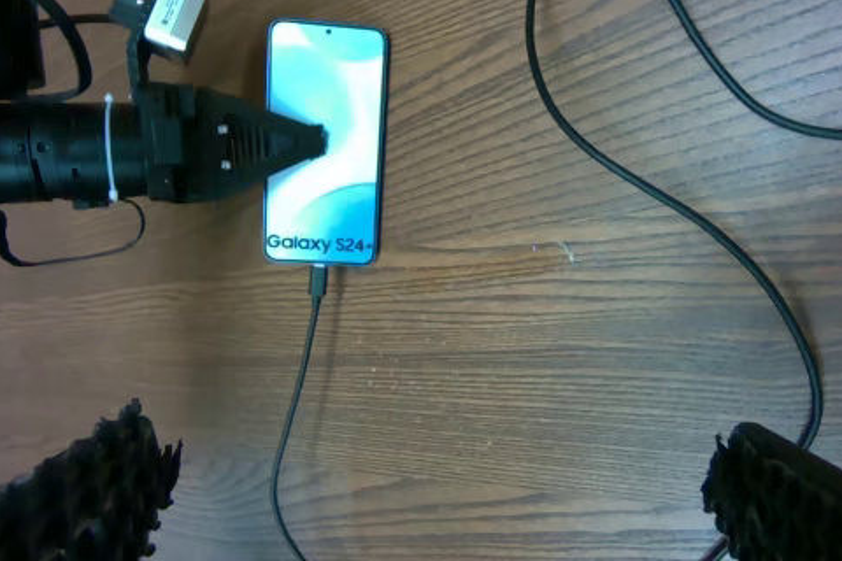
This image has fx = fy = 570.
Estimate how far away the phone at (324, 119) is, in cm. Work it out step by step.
Physical span ~ 16.2 cm
Edge pixels: (318, 264), (329, 24)
Span in pixels = sqrt((329 - 318)**2 + (264 - 24)**2) = 240 px
Distance = focal length * physical span / span in pixels = 570 * 16.2 / 240 = 38.5 cm
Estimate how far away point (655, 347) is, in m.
0.312
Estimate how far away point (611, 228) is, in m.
0.318
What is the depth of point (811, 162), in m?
0.267
